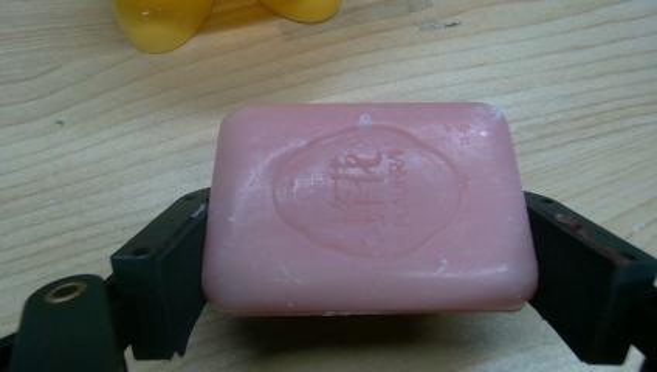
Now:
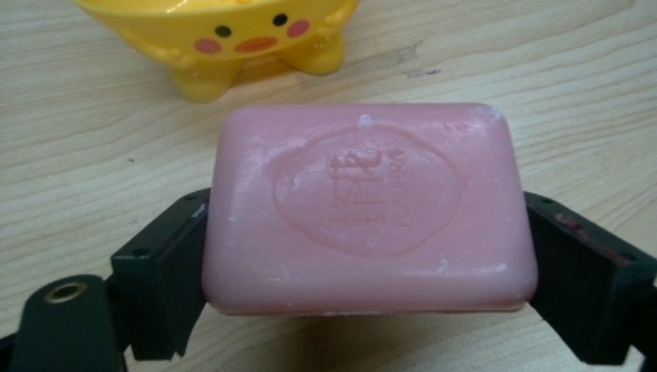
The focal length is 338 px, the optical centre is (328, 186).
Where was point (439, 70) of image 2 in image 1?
[459, 22]
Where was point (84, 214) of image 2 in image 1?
out of view
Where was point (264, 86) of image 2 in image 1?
[237, 34]
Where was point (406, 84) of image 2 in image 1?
[418, 38]
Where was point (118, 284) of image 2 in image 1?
on the gripper
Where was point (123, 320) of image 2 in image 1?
on the gripper
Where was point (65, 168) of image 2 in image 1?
out of view
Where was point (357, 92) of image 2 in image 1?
[355, 45]
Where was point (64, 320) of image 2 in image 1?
on the gripper
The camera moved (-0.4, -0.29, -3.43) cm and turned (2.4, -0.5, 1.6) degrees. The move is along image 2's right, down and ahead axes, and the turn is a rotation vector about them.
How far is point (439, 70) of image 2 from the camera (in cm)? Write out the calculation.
Match in image 1: (459, 22)
Lens distortion: small
Corrected for the turn = (459, 22) rotated by (-2.4, 0.5, -1.6) degrees = (455, 35)
Parallax in y = 35 - 70 = -35 px
Pixels from centre = 35 - 186 = -151 px
Depth = (focal length * move down - pixels from centre * move ahead) / parallax = (338 * (-0.29) - (-151) * (-3.43)) / (-35) = (-98.02 - 517.93) / (-35) = -615.95 / (-35) = 17.6 cm
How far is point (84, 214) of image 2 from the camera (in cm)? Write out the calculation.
Match in image 1: out of view, so can't triangulate
Depth ≈ 14.7 cm
